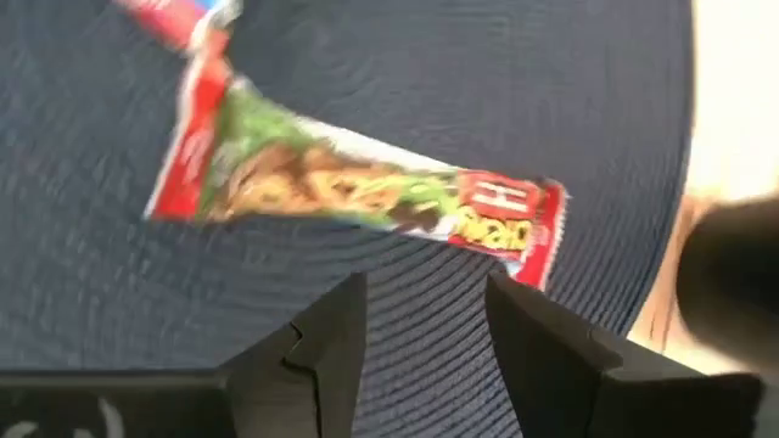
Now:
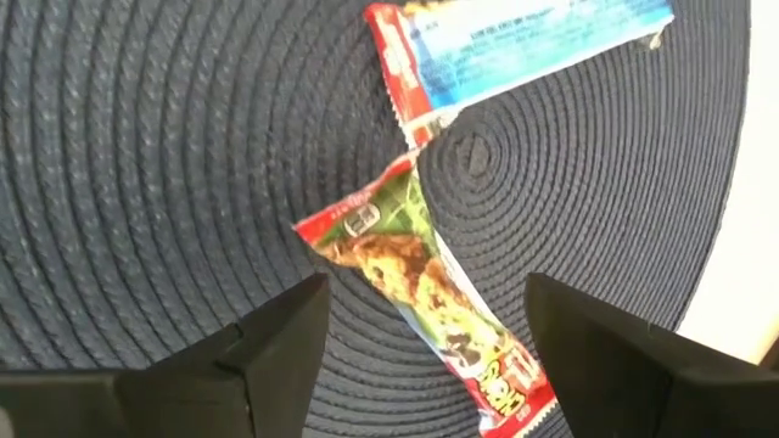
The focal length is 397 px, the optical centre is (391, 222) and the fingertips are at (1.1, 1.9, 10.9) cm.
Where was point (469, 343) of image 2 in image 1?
[415, 207]
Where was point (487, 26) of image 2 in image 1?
out of view
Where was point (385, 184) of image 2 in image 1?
[213, 114]
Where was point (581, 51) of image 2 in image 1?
out of view
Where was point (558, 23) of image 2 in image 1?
out of view
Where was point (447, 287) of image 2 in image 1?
[345, 169]
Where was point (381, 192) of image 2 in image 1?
[226, 125]
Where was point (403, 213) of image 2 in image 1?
[249, 129]
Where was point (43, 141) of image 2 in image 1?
out of view
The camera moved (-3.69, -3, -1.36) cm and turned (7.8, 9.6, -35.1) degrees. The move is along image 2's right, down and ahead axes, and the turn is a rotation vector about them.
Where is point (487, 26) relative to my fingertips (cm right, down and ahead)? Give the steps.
Match in image 1: out of view, so can't triangulate
Depth by eye ~ 11.8 cm
Right of the camera = (x - centre x) * depth / focal length = (487 - 391) * 11.8 / 397 = 2.9 cm
Down from the camera = (y - centre y) * depth / focal length = (26 - 222) * 11.8 / 397 = -5.8 cm
Offset = (right, down, depth) - fingertips = (2.9, -5.8, 11.8) - (1.1, 1.9, 10.9) = (1.8, -7.7, 0.9) cm
Between the fingers? no
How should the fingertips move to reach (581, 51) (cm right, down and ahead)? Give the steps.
Match in image 1: out of view, so can't triangulate
Depth by eye ~ 12.9 cm
Right of the camera = (x - centre x) * depth / focal length = (581 - 391) * 12.9 / 397 = 6.2 cm
Down from the camera = (y - centre y) * depth / focal length = (51 - 222) * 12.9 / 397 = -5.6 cm
Offset = (right, down, depth) - fingertips = (6.2, -5.6, 12.9) - (1.1, 1.9, 10.9) = (5.1, -7.5, 2.0) cm
Between the fingers? no
